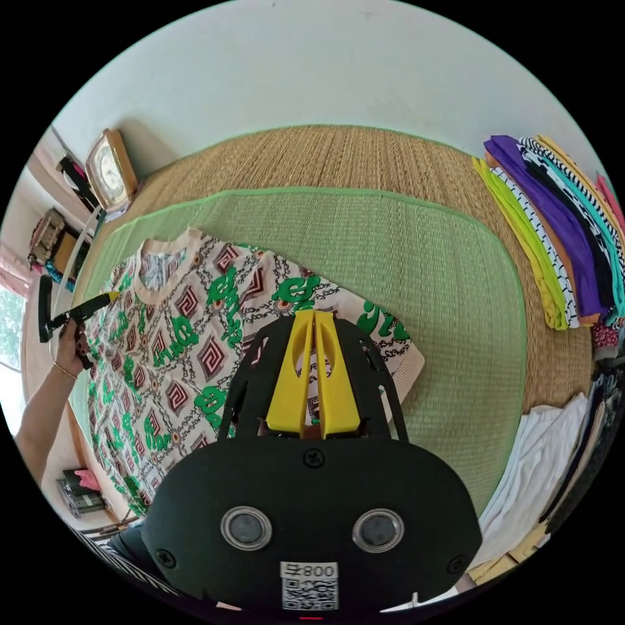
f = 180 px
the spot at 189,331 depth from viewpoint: 19.3 centimetres.
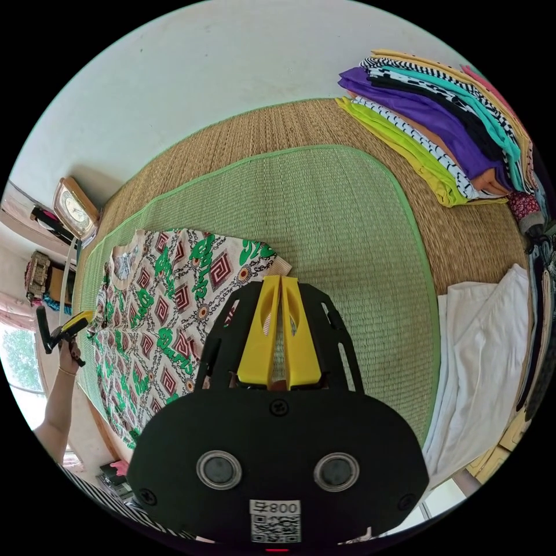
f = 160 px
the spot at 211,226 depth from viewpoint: 22.7 centimetres.
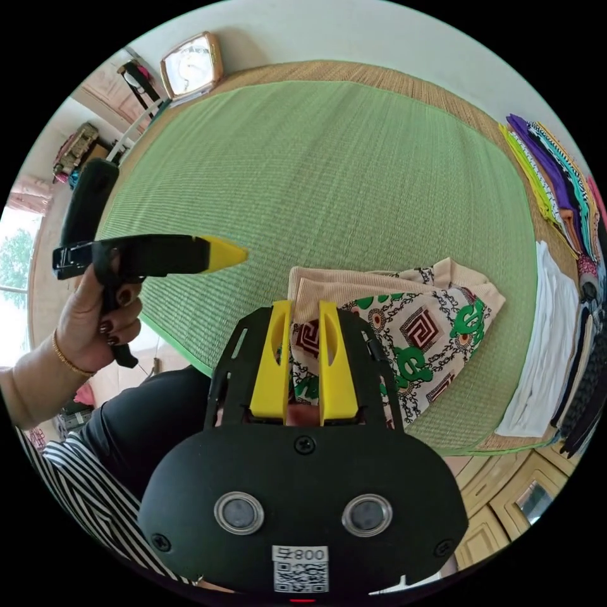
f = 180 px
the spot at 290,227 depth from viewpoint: 19.8 centimetres.
